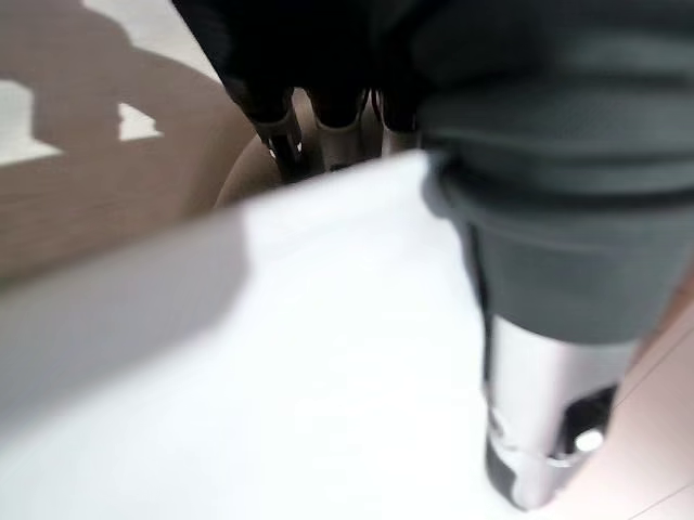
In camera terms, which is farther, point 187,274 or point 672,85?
point 187,274

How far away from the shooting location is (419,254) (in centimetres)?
9.9

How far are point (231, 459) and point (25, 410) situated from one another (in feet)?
0.158

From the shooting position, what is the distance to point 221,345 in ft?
0.288

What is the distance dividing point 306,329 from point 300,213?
0.033m

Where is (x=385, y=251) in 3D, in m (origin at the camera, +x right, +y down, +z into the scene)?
(0.009, -0.008, 0.095)

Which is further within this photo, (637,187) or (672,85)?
(637,187)

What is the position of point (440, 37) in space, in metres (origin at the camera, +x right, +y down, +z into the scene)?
(0.018, -0.050, 0.070)

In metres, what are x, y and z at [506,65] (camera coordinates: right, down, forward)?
(0.029, -0.041, 0.064)

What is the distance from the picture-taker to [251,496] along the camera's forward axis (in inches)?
3.81

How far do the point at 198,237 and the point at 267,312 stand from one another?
25mm

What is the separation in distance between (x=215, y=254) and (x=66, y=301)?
3.2 centimetres

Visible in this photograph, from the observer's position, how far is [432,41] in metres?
0.072

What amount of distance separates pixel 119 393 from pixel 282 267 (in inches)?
1.93

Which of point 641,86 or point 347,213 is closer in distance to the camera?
point 641,86

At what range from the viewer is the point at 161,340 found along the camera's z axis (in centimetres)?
8.3

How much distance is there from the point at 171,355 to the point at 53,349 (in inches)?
0.94

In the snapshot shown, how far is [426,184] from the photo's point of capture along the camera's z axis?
0.091 metres

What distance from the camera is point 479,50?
0.217ft

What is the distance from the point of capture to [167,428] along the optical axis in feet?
0.283

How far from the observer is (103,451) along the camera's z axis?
8.2cm
